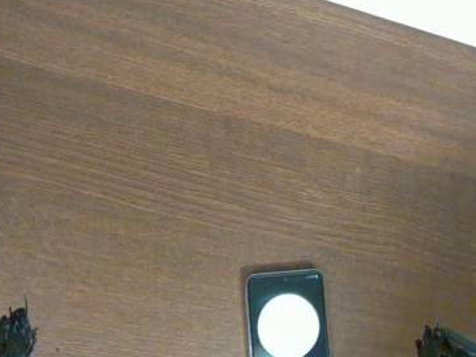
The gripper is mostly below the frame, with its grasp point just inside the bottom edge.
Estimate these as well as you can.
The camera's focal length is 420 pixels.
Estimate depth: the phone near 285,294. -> around 37.4 centimetres
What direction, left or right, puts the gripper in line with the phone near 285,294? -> right
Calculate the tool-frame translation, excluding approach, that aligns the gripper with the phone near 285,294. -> 4.7 centimetres right, 16.9 centimetres down
